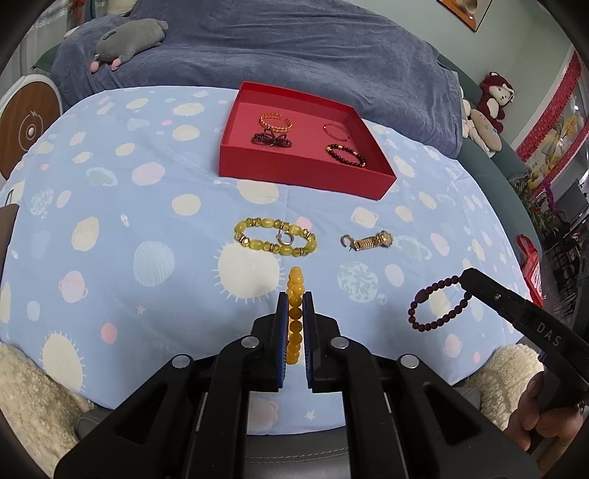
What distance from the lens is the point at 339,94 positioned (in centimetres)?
80.8

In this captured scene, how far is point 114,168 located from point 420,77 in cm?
159.9

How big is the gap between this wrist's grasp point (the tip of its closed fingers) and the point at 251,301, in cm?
8.0

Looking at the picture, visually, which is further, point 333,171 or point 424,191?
point 424,191

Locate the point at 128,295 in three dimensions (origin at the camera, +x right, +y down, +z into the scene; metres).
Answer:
(-0.152, 0.051, 0.162)

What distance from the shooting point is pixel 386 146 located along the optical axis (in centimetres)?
45.8

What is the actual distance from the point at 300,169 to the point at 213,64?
79.8 cm

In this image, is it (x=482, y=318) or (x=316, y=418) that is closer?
(x=316, y=418)

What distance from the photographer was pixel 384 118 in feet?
2.910

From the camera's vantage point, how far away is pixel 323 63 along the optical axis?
2.983 ft

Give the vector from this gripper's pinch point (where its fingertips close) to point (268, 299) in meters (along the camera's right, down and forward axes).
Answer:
(-0.025, 0.021, 0.073)

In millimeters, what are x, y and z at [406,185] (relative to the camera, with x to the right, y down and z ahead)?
(215, -103, 389)

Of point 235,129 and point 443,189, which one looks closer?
point 235,129

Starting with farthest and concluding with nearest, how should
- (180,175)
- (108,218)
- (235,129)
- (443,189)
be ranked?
(443,189) > (235,129) > (180,175) > (108,218)

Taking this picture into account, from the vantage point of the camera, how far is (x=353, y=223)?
288 mm

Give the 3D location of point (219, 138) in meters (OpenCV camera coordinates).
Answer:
(-0.116, -0.156, 0.312)

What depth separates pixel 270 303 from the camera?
0.663ft

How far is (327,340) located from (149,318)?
16.3 cm

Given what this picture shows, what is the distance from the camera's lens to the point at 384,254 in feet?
0.899

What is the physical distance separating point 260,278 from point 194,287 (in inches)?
2.50

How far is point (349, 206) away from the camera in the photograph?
11.93 inches

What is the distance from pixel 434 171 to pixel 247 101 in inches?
18.68

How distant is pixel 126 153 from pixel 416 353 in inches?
18.36

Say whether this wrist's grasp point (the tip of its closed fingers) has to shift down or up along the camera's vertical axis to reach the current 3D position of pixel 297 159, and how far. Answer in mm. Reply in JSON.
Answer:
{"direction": "up", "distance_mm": 129}

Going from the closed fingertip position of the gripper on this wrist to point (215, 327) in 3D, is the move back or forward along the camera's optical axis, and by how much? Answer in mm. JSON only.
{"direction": "forward", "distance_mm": 44}

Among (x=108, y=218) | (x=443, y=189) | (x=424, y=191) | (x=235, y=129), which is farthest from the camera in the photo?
(x=443, y=189)

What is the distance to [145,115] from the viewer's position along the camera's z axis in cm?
30.5
